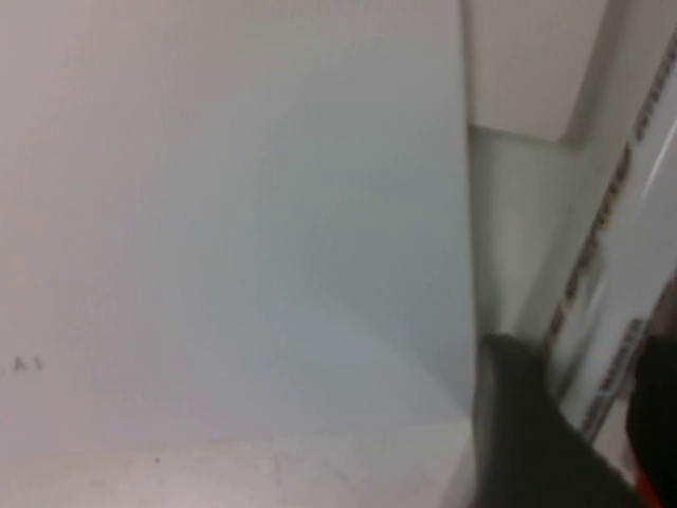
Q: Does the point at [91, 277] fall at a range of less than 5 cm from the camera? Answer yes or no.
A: no
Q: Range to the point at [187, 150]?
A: Maybe 11.1 cm.
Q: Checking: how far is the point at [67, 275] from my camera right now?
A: About 11.9 cm from the camera.
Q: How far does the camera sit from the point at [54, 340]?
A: I'd say 12.4 cm.
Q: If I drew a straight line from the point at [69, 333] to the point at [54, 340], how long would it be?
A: 0.3 cm
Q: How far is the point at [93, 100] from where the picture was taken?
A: It's roughly 10.8 cm from the lens.
